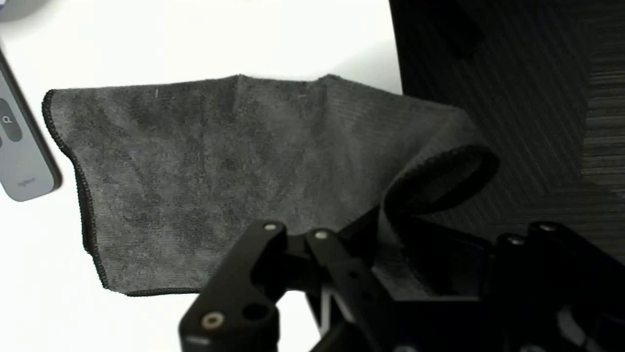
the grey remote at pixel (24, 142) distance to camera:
0.27 m
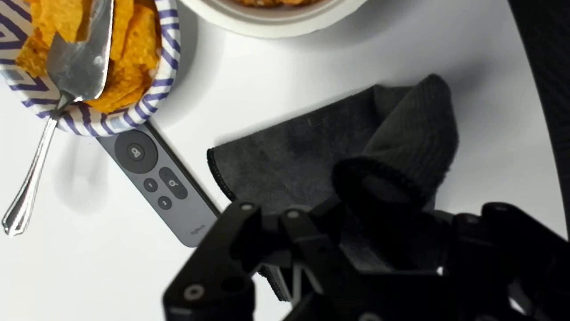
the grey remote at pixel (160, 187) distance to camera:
0.29 m
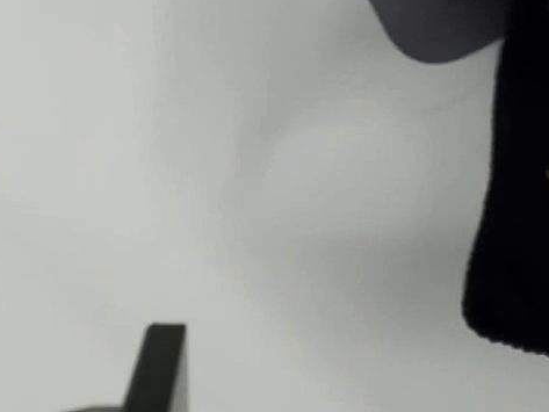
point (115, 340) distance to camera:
0.25 m
